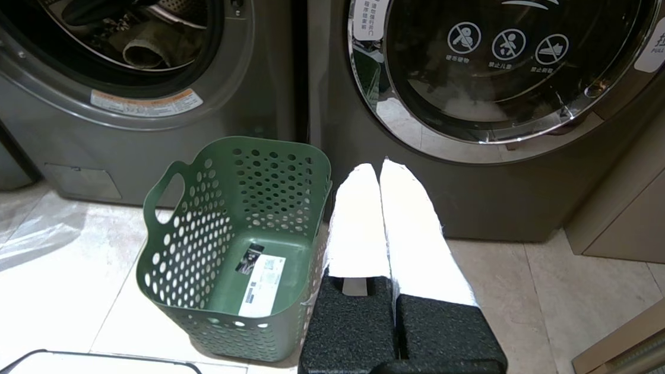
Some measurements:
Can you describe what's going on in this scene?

Two dark grey front-loading machines, which look like a washer and a dryer, stand side by side on a light tiled floor. A green plastic basket with holes in its sides sits in front of them with a label or paper in the bottom. A gripper with white-covered fingertips reaches in from the bottom of the view.

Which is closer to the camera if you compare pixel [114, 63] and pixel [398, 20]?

pixel [398, 20]

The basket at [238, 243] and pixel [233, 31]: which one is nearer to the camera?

pixel [233, 31]

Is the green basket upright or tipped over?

Upright

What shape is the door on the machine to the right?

Round

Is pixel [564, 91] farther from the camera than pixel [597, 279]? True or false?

false

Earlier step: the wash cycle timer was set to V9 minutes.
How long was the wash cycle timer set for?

V9 minutes

